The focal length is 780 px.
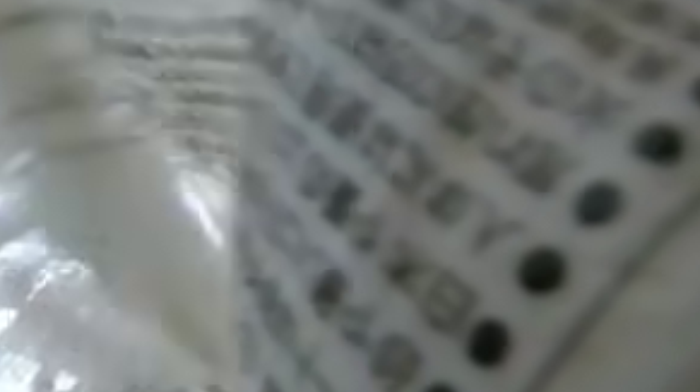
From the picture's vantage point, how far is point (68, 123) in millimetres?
121

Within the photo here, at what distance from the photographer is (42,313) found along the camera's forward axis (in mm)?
128

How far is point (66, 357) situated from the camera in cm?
12.6

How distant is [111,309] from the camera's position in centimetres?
11.9

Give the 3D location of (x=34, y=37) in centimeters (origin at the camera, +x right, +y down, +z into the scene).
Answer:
(-5.1, -2.6, 12.5)

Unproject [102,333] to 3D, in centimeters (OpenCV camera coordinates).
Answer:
(-3.8, 2.1, 12.1)

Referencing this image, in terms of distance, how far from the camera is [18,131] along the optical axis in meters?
0.128

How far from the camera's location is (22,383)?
0.132 m

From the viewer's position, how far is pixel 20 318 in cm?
13.1

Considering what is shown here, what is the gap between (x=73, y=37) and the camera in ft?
0.393

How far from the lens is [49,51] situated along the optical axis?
123 millimetres
